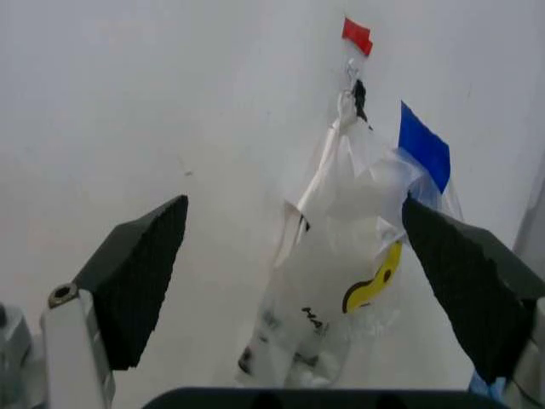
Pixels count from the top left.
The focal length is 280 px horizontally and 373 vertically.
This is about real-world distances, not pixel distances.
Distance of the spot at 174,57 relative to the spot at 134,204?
approximately 0.180 metres

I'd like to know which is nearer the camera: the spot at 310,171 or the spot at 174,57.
the spot at 174,57

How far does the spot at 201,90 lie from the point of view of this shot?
approximately 0.427 metres

